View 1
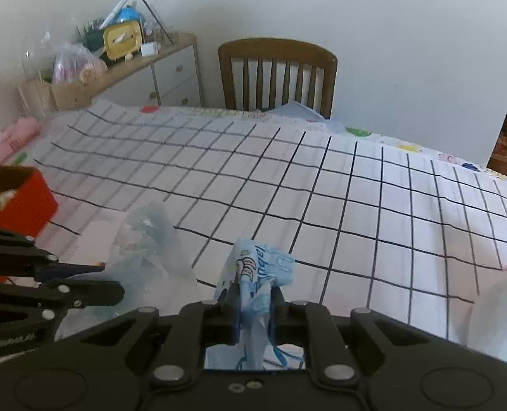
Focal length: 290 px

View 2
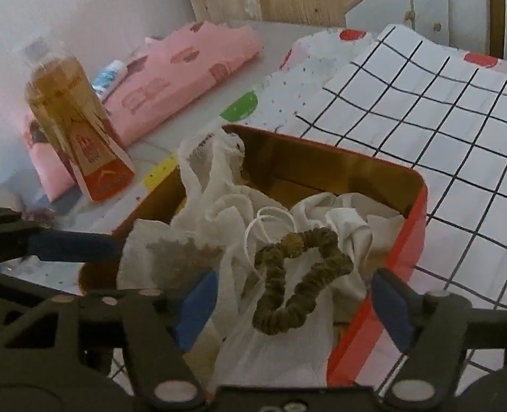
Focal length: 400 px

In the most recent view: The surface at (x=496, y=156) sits 30.7 cm from the camera.
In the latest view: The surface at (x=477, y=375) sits 19.8 cm from the camera.
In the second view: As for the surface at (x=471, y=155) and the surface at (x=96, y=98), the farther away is the surface at (x=96, y=98).
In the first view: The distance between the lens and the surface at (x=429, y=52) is 77.2 cm.
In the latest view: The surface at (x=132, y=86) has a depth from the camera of 56.4 cm.
